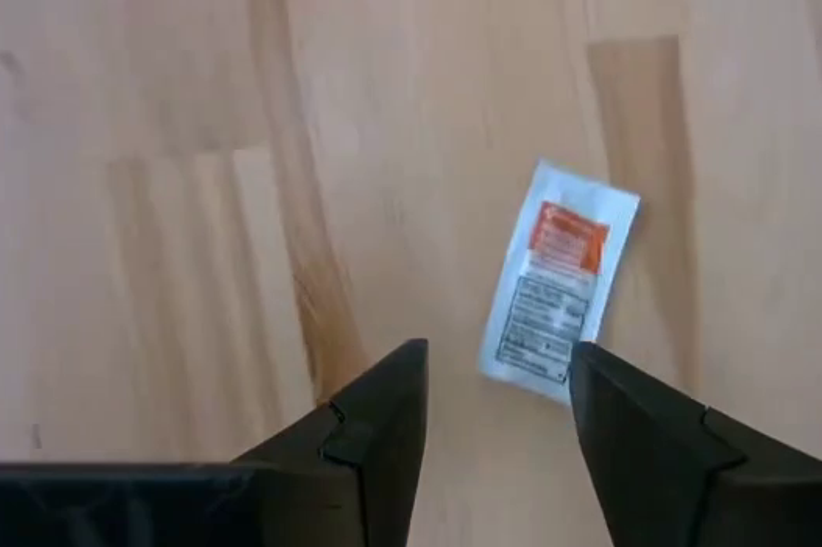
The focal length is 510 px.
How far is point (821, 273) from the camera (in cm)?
16.6
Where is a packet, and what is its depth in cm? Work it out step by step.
Position in the image: (576, 212)
Opposite edges: (522, 386), (588, 180)
Size in the image = √((588 − 522)² + (386 − 180)²) = 216 px
Real size ≈ 6.3 cm
Depth = focal length × real size / size in the image = 510 × 6.3 / 216 = 14.9 cm
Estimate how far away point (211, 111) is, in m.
0.132
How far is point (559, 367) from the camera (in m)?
0.145
